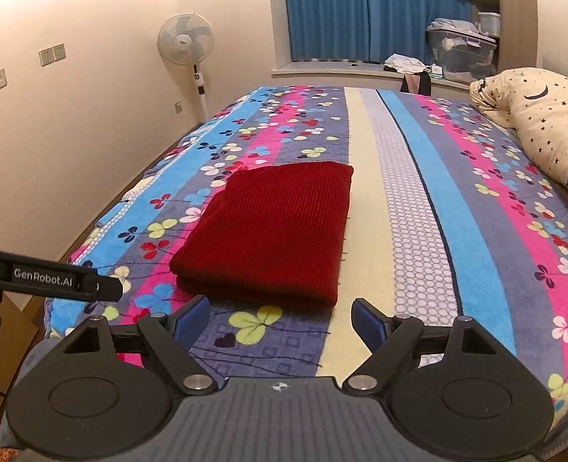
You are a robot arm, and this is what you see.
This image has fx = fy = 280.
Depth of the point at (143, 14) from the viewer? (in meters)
1.35
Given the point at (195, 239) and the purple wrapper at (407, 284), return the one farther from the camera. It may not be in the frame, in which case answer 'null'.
null
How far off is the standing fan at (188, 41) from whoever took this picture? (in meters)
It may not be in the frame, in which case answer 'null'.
1.59
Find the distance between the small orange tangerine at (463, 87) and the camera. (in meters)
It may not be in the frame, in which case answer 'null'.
null
